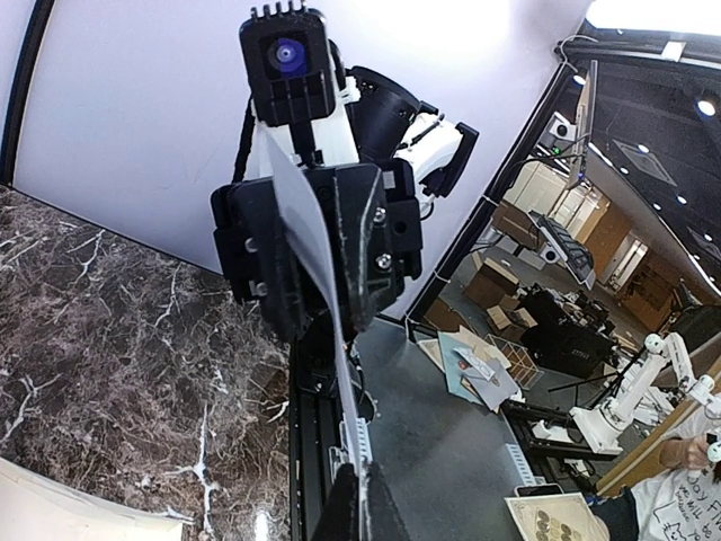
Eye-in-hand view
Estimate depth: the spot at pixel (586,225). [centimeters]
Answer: 403.2 cm
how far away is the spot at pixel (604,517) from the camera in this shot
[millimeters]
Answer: 632 mm
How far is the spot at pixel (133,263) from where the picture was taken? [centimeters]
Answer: 61.6 cm
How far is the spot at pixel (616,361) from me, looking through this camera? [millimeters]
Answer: 3557 mm
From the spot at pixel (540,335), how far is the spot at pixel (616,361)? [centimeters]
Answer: 130.7 cm
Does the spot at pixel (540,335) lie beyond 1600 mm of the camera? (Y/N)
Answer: Y
